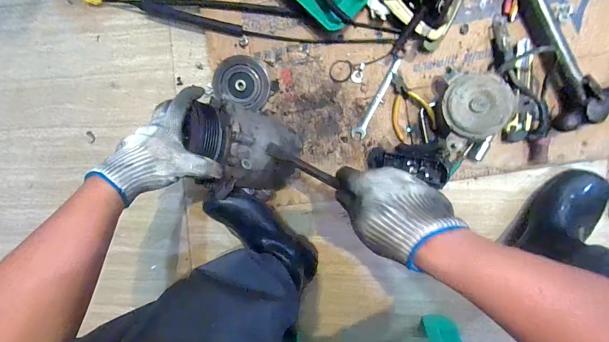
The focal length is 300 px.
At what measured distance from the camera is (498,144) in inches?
20.52

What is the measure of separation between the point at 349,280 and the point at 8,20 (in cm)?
88.4

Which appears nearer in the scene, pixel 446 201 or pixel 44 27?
pixel 446 201

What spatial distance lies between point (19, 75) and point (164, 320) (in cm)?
70.4

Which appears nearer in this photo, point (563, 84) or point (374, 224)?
point (374, 224)

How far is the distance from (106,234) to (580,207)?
67.3 cm

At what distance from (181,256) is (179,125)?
0.350 metres

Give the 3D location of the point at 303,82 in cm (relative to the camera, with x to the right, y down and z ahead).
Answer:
(-0.2, -16.2, 55.5)

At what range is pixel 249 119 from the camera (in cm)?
44.2

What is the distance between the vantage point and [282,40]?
21.56 inches

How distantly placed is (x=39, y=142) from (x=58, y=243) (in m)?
0.510

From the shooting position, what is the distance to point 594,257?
392 millimetres

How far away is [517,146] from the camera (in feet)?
1.696

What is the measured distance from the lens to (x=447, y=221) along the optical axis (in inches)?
10.55

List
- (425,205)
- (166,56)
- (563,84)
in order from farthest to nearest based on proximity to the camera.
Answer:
(166,56) → (563,84) → (425,205)

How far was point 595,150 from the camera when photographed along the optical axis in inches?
19.86

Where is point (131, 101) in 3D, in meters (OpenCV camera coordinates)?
(-0.347, -0.139, 0.608)

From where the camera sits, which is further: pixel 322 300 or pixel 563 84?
pixel 322 300

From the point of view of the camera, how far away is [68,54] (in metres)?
0.620

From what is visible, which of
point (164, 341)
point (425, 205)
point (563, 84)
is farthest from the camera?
point (563, 84)

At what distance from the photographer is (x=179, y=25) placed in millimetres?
576

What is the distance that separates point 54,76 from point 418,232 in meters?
0.762

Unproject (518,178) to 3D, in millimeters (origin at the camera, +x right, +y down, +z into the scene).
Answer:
(384, 13, 544)
